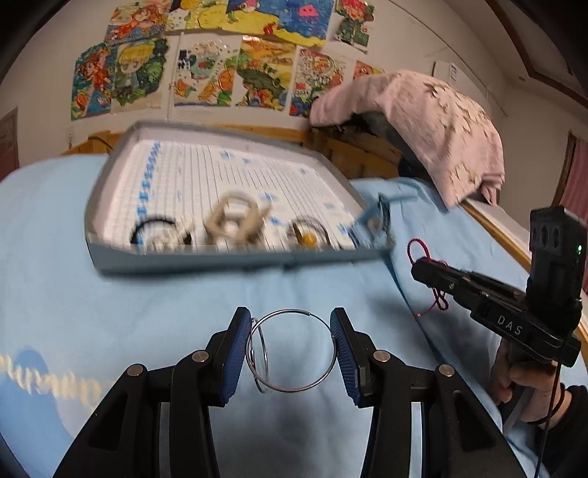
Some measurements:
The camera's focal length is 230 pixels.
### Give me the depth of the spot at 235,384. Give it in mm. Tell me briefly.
From the viewpoint of this photo, the spot at 235,384 is 79 mm away.

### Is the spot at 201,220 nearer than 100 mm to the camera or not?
No

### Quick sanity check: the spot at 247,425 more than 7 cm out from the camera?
Yes

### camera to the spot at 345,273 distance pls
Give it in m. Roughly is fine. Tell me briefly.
The camera sees the spot at 345,273 at a depth of 0.25 m.

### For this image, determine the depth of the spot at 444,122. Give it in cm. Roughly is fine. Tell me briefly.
Relative to the camera, the spot at 444,122 sits at a depth of 39 cm.

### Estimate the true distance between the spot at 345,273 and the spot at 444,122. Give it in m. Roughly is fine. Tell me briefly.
Taking depth into account, the spot at 345,273 and the spot at 444,122 are 0.49 m apart.

